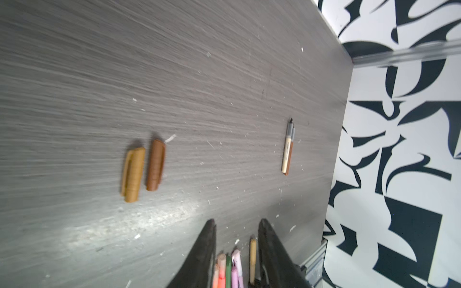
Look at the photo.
The brown cap at (x=156, y=165) sits on which side of the fingers, left or right? Left.
What is the current distance between the fingertips and the tan cap at (x=132, y=174) in metres? About 0.139 metres.
Looking down the gripper's axis, how far ahead of the tips is the brown cap at (x=156, y=165) in metres? About 0.094 metres.
